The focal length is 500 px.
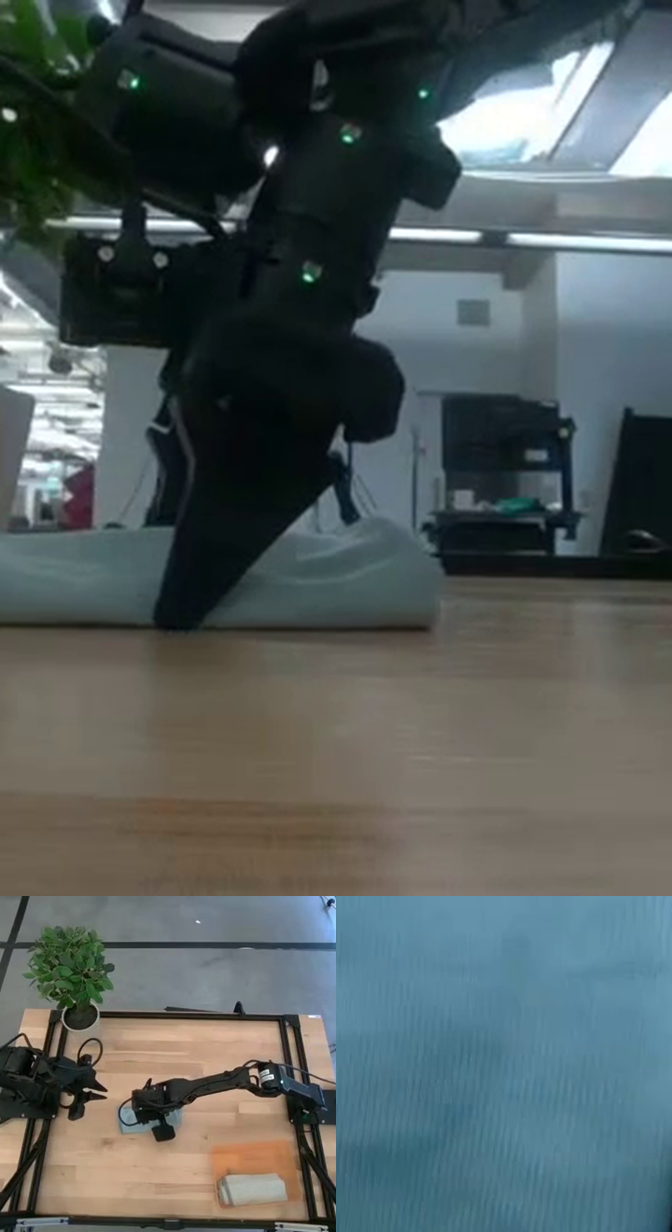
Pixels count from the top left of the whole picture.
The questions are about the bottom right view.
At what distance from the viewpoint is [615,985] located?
99 mm

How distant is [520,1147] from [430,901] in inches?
1.97

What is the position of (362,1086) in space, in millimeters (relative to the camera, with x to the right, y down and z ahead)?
(-27, 4, 92)

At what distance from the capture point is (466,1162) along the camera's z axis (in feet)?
0.316

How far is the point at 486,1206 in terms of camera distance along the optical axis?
0.316 ft

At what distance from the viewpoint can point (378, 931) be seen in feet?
0.301

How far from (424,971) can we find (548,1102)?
0.034 metres

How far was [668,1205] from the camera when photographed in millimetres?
97

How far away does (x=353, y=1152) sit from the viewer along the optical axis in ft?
0.302

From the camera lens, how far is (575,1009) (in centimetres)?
9.8

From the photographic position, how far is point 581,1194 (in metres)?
0.097

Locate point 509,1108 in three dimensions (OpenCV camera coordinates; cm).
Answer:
(0.0, 0.8, 9.7)

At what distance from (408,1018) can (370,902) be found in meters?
0.024
